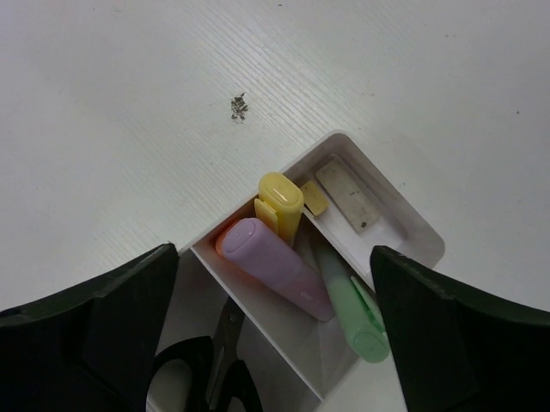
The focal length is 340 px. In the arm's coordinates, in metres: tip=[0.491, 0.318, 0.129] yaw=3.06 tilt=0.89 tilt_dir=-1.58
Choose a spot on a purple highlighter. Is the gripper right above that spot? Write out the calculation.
Purple highlighter: at (279, 266)
Where the gripper would land: (273, 250)
Offset right in the image ≈ 0.002 m
Offset up in the image ≈ -0.009 m
Image right, in the arm's axes = (cos(yaw), sin(yaw)) = (cos(3.06), sin(3.06)) = (-0.997, 0.082)
Image up, in the arm's axes = (-sin(yaw), cos(yaw)) = (-0.082, -0.997)
Move = offset right × image right + offset up × image up = 0.002 × (-0.997, 0.082) + (-0.009) × (-0.082, -0.997) = (-0.001, 0.009) m
Goal = tip + move = (0.491, 0.318) + (-0.001, 0.009) = (0.490, 0.327) m
Distance to move = √((-0.001)² + 0.009²) = 0.009 m
Lined up (within 0.02 m)? 0.009 < 0.02, so yes
